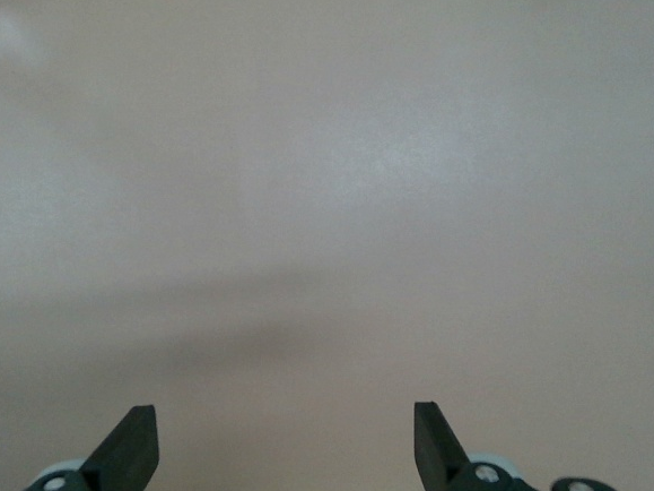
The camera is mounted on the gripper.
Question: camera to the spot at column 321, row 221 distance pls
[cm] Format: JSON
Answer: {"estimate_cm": 64.1}

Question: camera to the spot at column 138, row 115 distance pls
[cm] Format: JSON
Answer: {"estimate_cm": 63.1}

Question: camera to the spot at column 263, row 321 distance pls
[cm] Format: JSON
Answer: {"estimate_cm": 65.4}

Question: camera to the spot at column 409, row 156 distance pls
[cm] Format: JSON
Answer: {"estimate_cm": 63.3}

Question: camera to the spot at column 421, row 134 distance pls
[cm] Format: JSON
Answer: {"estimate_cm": 63.0}

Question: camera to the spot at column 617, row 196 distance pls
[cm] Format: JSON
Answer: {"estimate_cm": 63.4}

